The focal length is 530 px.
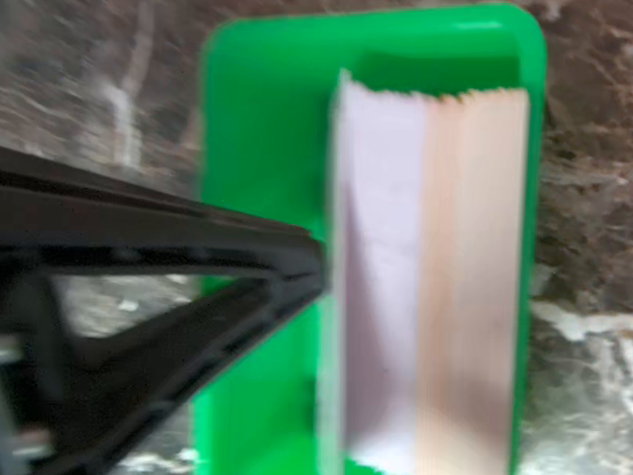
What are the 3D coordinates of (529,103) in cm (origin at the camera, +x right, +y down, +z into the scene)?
(4.5, -2.7, 10.5)

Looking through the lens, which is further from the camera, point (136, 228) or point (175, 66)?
point (175, 66)

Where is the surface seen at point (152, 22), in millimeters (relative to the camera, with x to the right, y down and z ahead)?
(-60, -78, 231)

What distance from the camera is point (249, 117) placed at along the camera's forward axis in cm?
16.6

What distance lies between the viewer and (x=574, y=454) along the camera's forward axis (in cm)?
14.0

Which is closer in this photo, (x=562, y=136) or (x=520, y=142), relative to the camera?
(x=520, y=142)

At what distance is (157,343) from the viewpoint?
14.4cm

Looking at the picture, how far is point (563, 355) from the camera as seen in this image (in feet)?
0.46

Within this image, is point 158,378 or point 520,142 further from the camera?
point 158,378

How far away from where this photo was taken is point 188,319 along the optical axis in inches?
5.77

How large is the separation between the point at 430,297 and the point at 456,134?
0.115 feet

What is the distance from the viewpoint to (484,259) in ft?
0.36

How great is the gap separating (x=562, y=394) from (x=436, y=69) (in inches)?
3.66

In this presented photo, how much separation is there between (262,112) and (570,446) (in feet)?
0.43

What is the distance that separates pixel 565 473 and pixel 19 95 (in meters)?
0.27

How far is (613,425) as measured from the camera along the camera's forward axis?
13.3 centimetres

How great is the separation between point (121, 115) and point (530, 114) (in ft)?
0.60

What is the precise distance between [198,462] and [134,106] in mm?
136

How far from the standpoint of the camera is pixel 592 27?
133 millimetres

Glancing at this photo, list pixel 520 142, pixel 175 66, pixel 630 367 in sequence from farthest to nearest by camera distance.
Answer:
pixel 175 66 → pixel 630 367 → pixel 520 142

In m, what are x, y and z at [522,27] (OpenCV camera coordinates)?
(0.044, -0.043, 0.107)

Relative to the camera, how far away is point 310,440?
0.614 ft

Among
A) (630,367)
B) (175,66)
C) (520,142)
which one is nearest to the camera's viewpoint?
(520,142)
